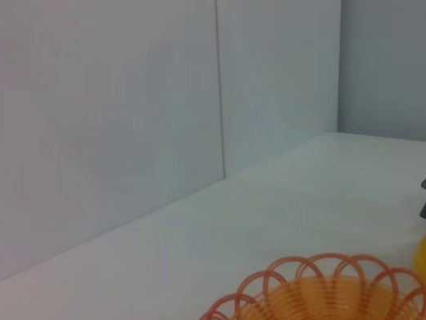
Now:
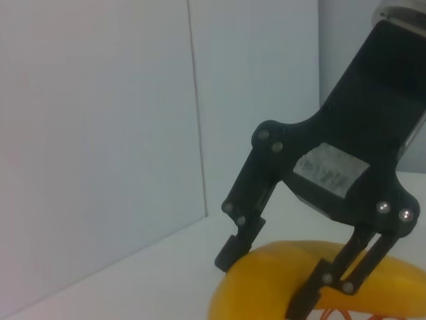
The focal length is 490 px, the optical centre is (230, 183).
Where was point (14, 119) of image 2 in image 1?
[45, 75]
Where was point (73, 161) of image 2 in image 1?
[100, 118]
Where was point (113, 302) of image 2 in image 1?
[137, 253]
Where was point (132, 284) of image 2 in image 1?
[154, 238]
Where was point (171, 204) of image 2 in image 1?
[191, 165]
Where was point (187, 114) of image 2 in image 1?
[209, 76]
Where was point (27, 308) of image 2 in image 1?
[56, 256]
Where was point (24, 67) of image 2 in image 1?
[55, 24]
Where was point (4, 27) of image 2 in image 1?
out of view
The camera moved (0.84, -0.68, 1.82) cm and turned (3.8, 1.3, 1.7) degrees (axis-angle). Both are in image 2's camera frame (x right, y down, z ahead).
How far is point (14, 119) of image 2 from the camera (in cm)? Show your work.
Match in image 1: (45, 75)
Lens distortion: small
Without the rotation = (45, 75) rotated by (-3.8, -1.3, -1.7) degrees = (32, 113)
Shift in x = 32 - 14 = 18 px
Pixels from centre = 32 - 230 = -198 px
Depth = (focal length * move right - pixels from centre * move ahead) / shift = (490 * 0.84 - (-198) * 1.82) / 18 = (411.6 - (-360.36)) / 18 = 771.96 / 18 = 42.9 cm
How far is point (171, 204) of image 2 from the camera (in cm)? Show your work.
Match in image 1: (191, 165)
Lens distortion: small
Without the rotation = (191, 165) rotated by (-3.8, -1.3, -1.7) degrees = (180, 199)
Shift in x = 180 - 171 = 9 px, too small to triangulate
Depth: about 62.0 cm
